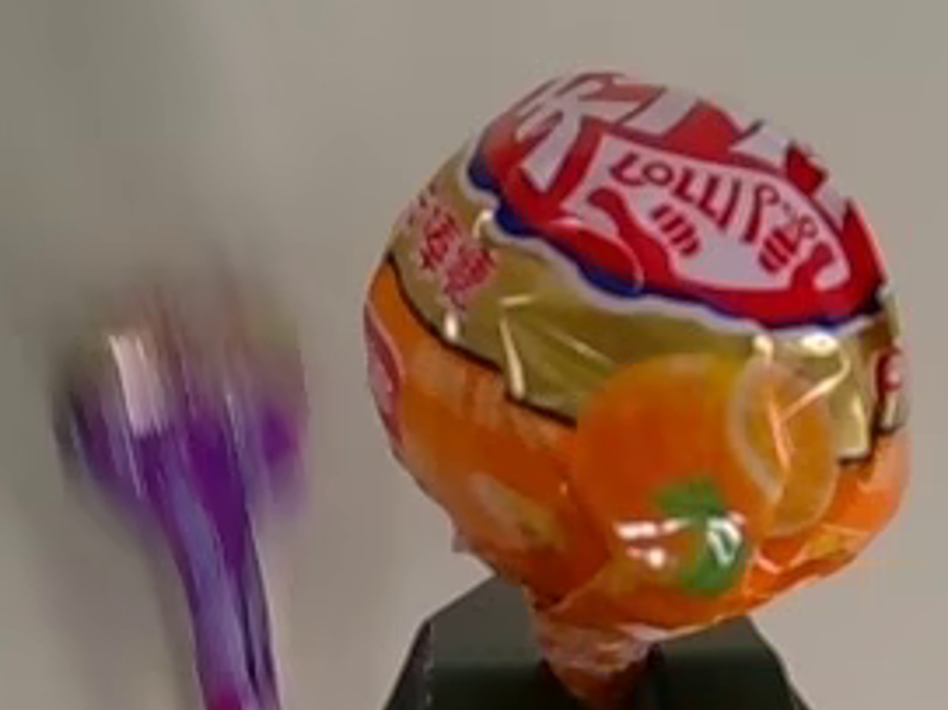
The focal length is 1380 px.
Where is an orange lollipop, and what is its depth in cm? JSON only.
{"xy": [634, 365], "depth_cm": 6.7}
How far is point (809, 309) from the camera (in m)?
0.07
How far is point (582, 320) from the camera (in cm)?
6.8
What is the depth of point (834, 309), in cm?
7.1
